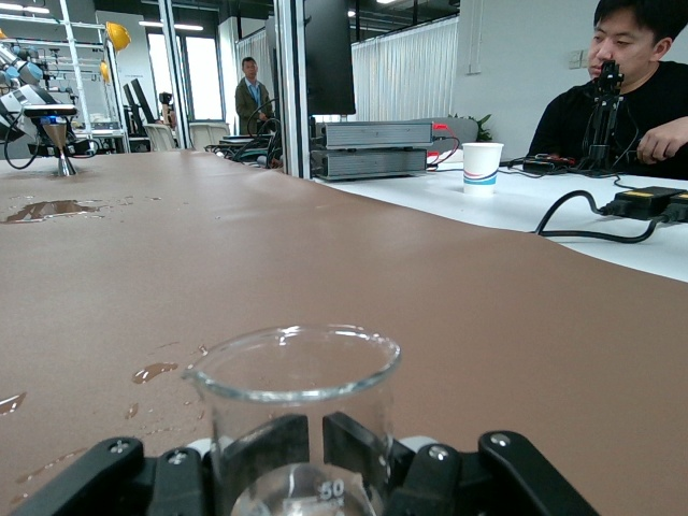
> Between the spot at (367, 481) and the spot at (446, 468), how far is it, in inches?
The 3D distance between the spot at (446, 468) and the spot at (367, 481) comes to 0.9in.
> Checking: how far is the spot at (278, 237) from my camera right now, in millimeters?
The spot at (278, 237) lies at roughly 446mm from the camera.
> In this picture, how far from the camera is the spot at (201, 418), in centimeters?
Relative to the camera, the spot at (201, 418) sits at a depth of 17.7cm.
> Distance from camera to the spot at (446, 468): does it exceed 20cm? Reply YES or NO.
NO.
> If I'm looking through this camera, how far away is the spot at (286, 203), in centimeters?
Relative to the camera, the spot at (286, 203) sits at a depth of 61.1cm.
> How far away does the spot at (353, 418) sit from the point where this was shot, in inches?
The spot at (353, 418) appears at a camera distance of 3.9in.
